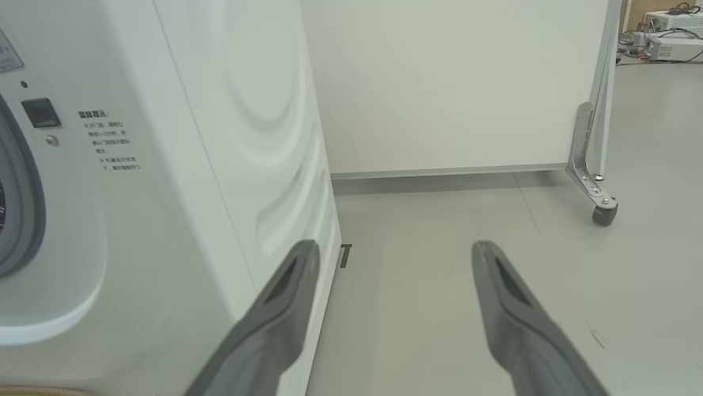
> Tell me if the spot at pixel (644, 119) is farther away than the spot at pixel (588, 342).
Yes.
> Is the spot at pixel (500, 174) at a shallower depth than the spot at pixel (568, 223)?
No.
> How far apart are the spot at pixel (568, 223) and the spot at pixel (644, 119) in real space, point to point? A rough figure will do.
0.85 m.
